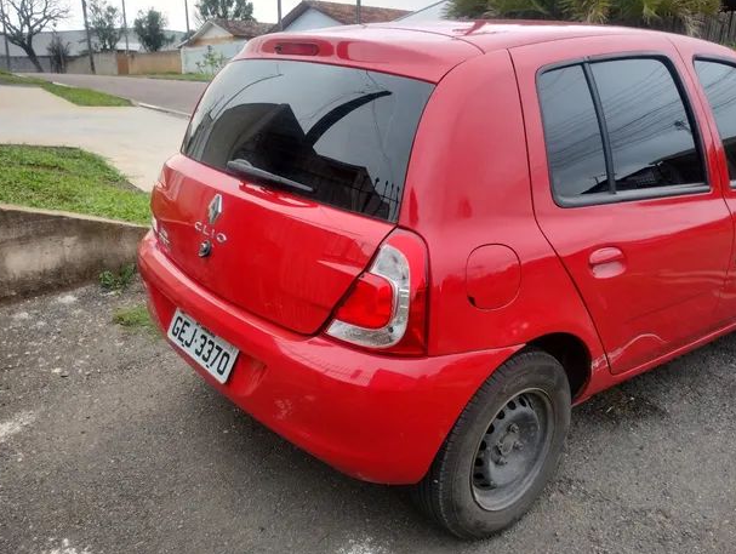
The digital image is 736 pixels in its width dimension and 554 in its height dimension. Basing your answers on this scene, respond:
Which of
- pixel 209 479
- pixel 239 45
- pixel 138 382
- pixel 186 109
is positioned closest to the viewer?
pixel 209 479

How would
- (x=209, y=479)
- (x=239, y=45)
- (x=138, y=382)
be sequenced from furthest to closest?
(x=239, y=45) > (x=138, y=382) > (x=209, y=479)

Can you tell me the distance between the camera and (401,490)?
2470 millimetres

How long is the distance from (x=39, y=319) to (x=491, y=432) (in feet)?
9.22

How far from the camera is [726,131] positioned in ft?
9.19

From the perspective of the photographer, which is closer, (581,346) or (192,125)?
(581,346)

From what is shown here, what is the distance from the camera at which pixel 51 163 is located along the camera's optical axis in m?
6.46

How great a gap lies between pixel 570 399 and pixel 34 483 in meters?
2.00

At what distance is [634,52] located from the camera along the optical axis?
2.50 m

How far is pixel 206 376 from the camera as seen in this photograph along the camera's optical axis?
7.63 feet

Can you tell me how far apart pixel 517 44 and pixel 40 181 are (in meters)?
4.56

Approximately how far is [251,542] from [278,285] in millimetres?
885

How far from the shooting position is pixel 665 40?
2650 mm

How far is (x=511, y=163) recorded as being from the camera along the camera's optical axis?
2010mm

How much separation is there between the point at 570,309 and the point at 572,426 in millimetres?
972

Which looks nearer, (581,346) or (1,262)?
(581,346)

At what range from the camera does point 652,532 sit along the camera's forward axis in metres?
2.28

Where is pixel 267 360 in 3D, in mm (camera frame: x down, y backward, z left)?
(256, -2024, 308)

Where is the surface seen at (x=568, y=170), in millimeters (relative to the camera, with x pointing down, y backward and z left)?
(-350, -2171, -657)

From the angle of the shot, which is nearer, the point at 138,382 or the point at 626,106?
the point at 626,106

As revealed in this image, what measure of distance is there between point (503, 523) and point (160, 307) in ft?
5.02

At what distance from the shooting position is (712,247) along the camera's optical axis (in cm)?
266

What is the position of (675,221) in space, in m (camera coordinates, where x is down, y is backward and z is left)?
(-0.21, -2.49, -1.16)
